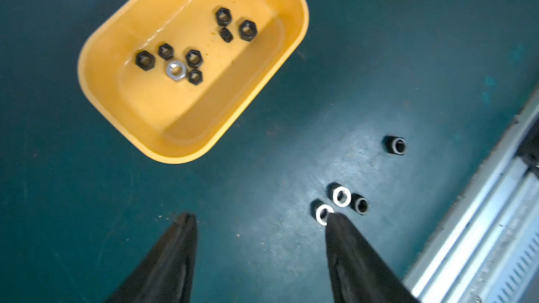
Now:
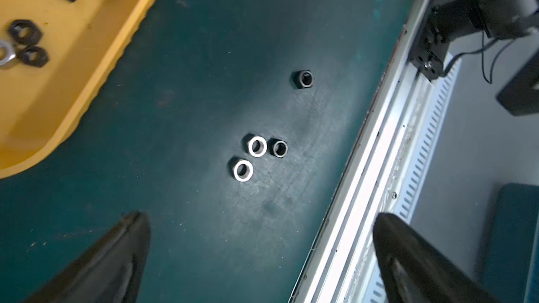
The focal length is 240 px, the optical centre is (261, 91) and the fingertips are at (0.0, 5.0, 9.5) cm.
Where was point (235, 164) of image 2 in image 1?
[318, 206]
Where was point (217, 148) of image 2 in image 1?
[304, 186]
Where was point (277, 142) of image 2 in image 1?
[360, 198]
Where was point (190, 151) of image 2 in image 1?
[283, 182]
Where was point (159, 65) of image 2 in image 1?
[275, 102]
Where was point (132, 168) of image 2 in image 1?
[237, 181]
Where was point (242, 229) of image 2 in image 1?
[312, 270]
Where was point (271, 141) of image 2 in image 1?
[354, 196]
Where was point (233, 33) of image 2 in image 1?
[338, 88]
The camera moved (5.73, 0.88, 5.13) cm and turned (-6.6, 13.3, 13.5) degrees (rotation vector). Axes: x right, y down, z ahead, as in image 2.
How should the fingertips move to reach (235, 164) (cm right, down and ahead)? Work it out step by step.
In image 1: (318, 206)
Lens distortion: small
With the camera's turn undone = (318, 206) rotated by (6.6, -13.3, -13.5) degrees = (280, 162)
Shift in x = 280 - 235 = 45 px
Pixels from centre = 280 - 261 = 19 px
Depth = (focal length * move right - pixels from centre * move ahead) / shift = (240 * 5.73 - 19 * 5.13) / 45 = (1375.2 - 97.47) / 45 = 1277.73 / 45 = 28.4 cm
Right of the camera ≈ -3.2 cm
Down from the camera ≈ 8.2 cm
From the fingertips = (right, down, depth) - fingertips = (-3.2, 8.2, 28.4) - (0.0, 5.0, 9.5) = (-3.2, 3.2, 18.9) cm
Would closing now pinch that exact spot? no
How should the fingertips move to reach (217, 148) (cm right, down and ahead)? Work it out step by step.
In image 1: (304, 186)
Lens distortion: small
With the camera's turn undone = (304, 186) rotated by (6.6, -13.3, -13.5) degrees = (264, 148)
Shift in x = 264 - 217 = 47 px
Pixels from centre = 264 - 261 = 3 px
Depth = (focal length * move right - pixels from centre * move ahead) / shift = (240 * 5.73 - 3 * 5.13) / 47 = (1375.2 - 15.39) / 47 = 1359.81 / 47 = 28.9 cm
Right of the camera ≈ -5.4 cm
Down from the camera ≈ 6.5 cm
From the fingertips = (right, down, depth) - fingertips = (-5.4, 6.5, 28.9) - (0.0, 5.0, 9.5) = (-5.4, 1.5, 19.4) cm
Would closing now pinch that exact spot? no
